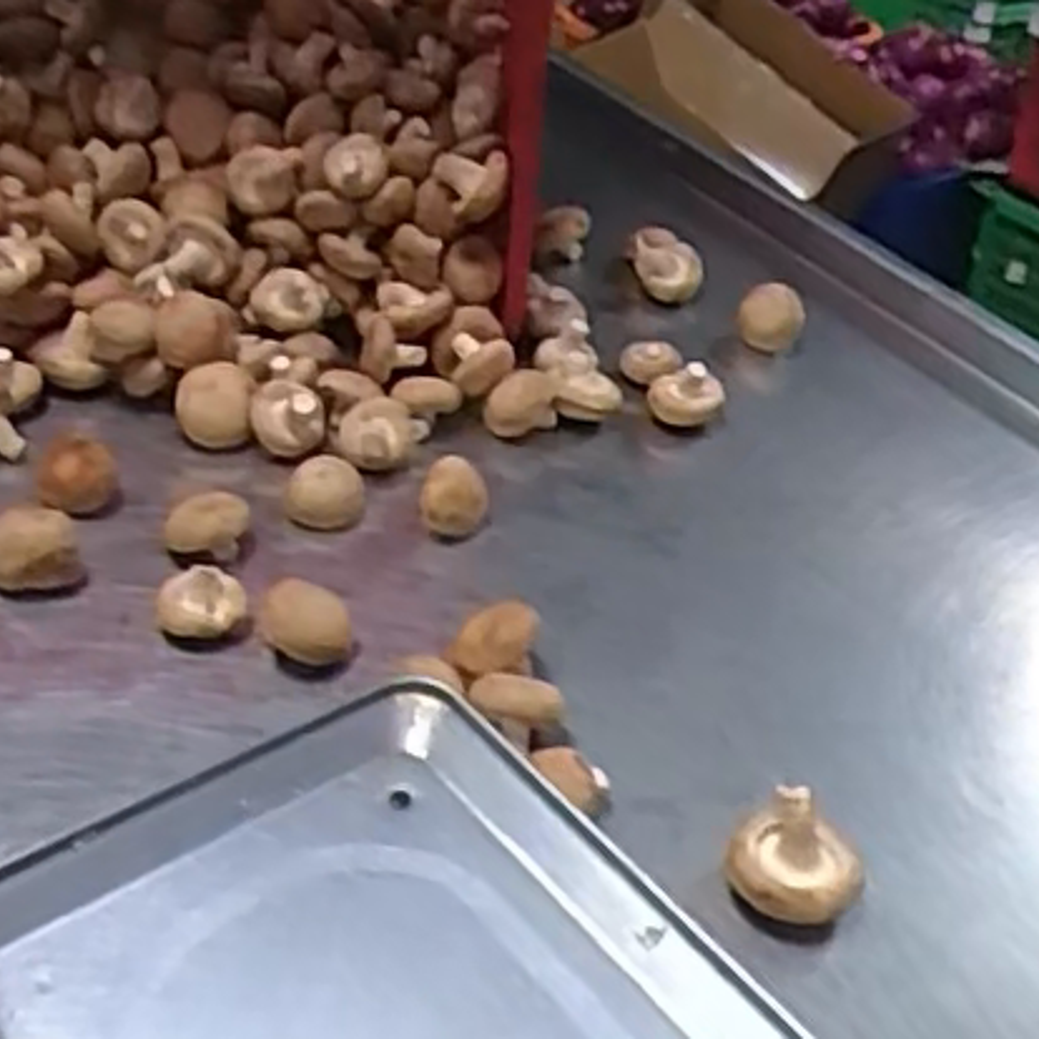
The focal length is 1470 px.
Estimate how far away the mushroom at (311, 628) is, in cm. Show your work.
Edges: (257, 623), (352, 623)
True span ≈ 5.1 cm
Span in the image = 352 - 257 = 95 px
Depth = focal length * true span / span in the image = 1470 * 5.1 / 95 = 78.9 cm
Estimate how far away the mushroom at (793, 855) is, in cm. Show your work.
Edges: (748, 816), (843, 913)
True span ≈ 6.3 cm
Span in the image = sqrt((843 - 748)^2 + (913 - 816)^2) = 136 px
Depth = focal length * true span / span in the image = 1470 * 6.3 / 136 = 68.1 cm
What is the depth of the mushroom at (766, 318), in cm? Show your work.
Edges: (771, 281), (771, 355)
True span ≈ 5.4 cm
Span in the image = 355 - 281 = 74 px
Depth = focal length * true span / span in the image = 1470 * 5.4 / 74 = 107.3 cm
